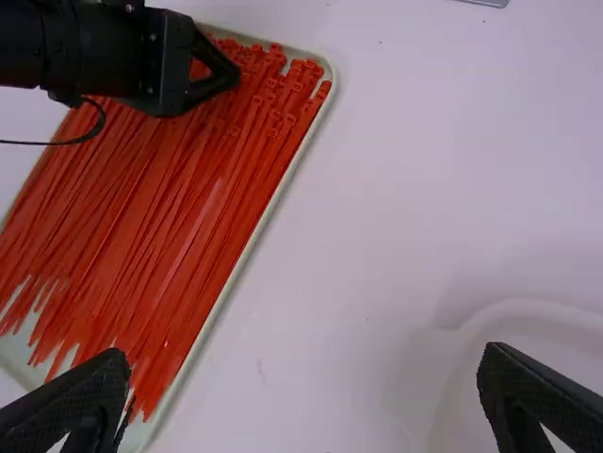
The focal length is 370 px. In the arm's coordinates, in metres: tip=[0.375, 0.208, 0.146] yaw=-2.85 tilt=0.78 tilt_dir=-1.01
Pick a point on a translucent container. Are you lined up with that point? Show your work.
Translucent container: pixel (529, 327)
Going straight down, the gripper lands at: (372, 350)
Offset right in the image ≈ 0.097 m
Offset up in the image ≈ 0.013 m
Image right, in the arm's axes = (cos(yaw), sin(yaw)) = (cos(-2.85), sin(-2.85)) = (-0.958, -0.287)
Image up, in the arm's axes = (-sin(yaw), cos(yaw)) = (0.287, -0.958)
Move = offset right × image right + offset up × image up = 0.097 × (-0.958, -0.287) + 0.013 × (0.287, -0.958) = (-0.089, -0.040) m
Target = tip + move = (0.375, 0.208) + (-0.089, -0.040) = (0.286, 0.168) m
Length of the move = √((-0.089)² + (-0.040)²) = 0.098 m
Lined up (within 0.02 m)? 0.098 ≥ 0.02, so no
